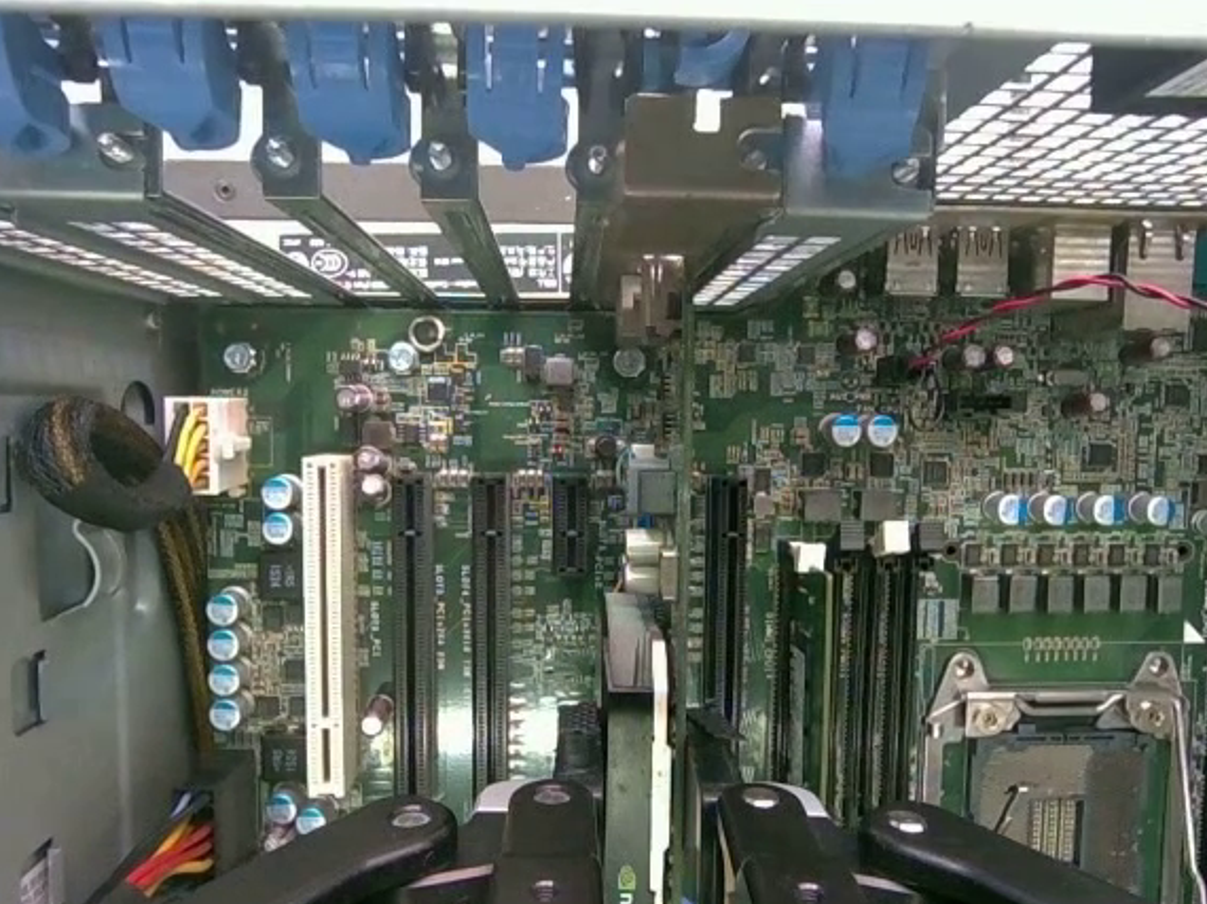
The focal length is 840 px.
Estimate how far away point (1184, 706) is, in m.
0.23
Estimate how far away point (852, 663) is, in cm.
22.5
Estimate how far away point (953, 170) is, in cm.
15.5
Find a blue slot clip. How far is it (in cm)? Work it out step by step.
Location: (496, 81)
Edges: (467, 98), (563, 95)
Apparent size = √((563 - 467)² + (98 - 95)²) = 96 px
Actual size ≈ 1.1 cm
Distance = focal length × actual size / apparent size = 840 × 1.1 / 96 = 9.6 cm
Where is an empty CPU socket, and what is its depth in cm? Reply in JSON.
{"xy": [1061, 750], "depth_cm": 22.9}
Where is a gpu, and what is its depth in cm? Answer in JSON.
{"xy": [644, 803], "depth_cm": 13.9}
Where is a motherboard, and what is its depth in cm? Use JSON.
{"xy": [879, 441], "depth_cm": 22.1}
